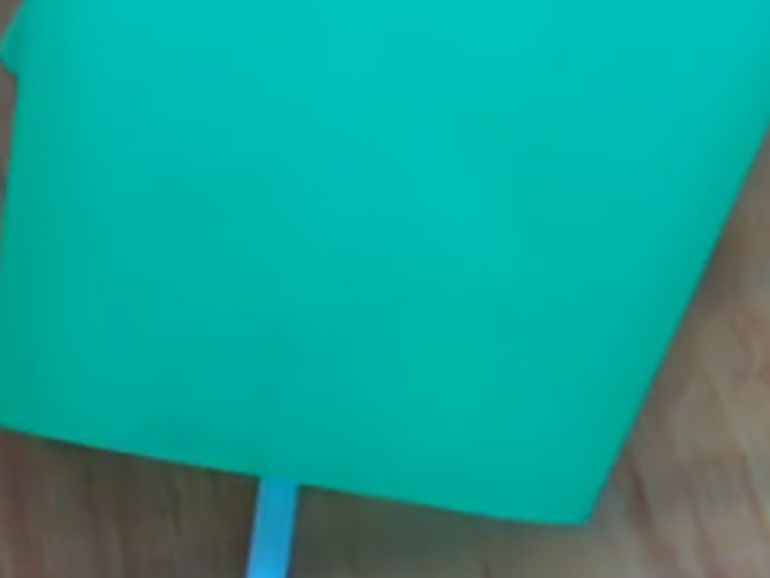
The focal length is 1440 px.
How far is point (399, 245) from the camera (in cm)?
25.8
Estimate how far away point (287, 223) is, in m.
0.257
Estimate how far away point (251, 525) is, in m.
0.285
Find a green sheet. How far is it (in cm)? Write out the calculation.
Pixel: (405, 62)
Edges: (15, 143), (739, 184)
Apparent span = √((739 - 15)² + (184 - 143)²) = 725 px
Physical span ≈ 13.0 cm
Distance from the camera = focal length · physical span / apparent span = 1440 · 13.0 / 725 = 25.8 cm
